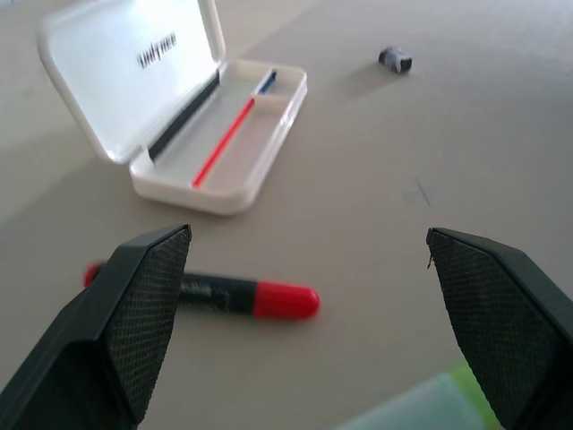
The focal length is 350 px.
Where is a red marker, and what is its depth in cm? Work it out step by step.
Pixel: (261, 299)
Edges: (248, 314), (251, 281)
Apparent size = √((251 - 248)² + (314 - 281)²) = 33 px
Physical size ≈ 1.6 cm
Distance from the camera = focal length · physical size / apparent size = 350 · 1.6 / 33 = 17.0 cm
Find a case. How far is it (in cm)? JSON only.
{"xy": [141, 75], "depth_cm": 22.8}
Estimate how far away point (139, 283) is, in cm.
6.9
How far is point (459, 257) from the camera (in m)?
0.086
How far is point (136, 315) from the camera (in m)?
0.067
